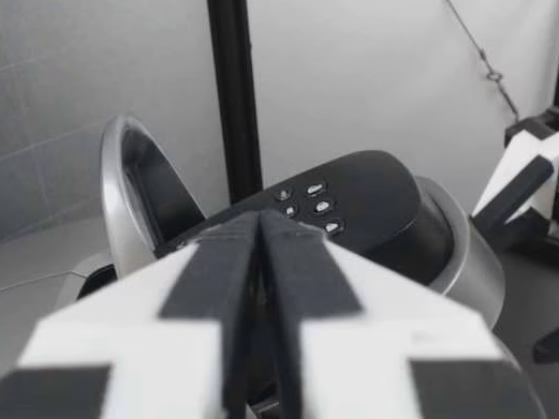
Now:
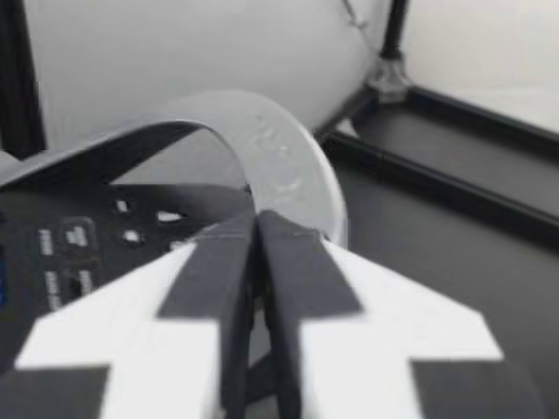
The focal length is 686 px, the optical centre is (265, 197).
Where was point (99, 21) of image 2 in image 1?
[304, 120]
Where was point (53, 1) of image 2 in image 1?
[274, 104]
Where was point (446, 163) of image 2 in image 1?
out of view
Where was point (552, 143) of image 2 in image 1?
out of view
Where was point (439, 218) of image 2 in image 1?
out of view
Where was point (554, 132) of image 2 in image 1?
out of view
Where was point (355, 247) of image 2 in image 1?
[519, 323]
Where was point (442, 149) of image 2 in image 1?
out of view
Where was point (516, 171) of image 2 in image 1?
out of view
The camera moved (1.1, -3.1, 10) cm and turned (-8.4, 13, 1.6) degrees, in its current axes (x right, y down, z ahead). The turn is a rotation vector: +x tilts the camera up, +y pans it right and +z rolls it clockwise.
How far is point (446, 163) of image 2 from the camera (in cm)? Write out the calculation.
In image 1: out of view, so can't triangulate
Depth ~ 78.1 cm
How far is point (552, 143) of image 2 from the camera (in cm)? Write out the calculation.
In image 1: out of view, so can't triangulate
Depth ~ 80.9 cm
